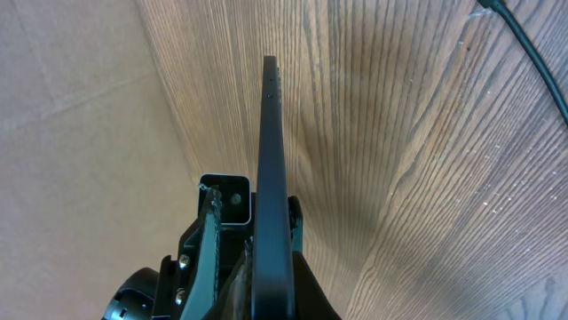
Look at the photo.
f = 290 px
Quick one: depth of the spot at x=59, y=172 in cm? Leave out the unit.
38.1
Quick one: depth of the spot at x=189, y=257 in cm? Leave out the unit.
17.3
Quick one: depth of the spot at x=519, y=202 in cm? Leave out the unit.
25.2
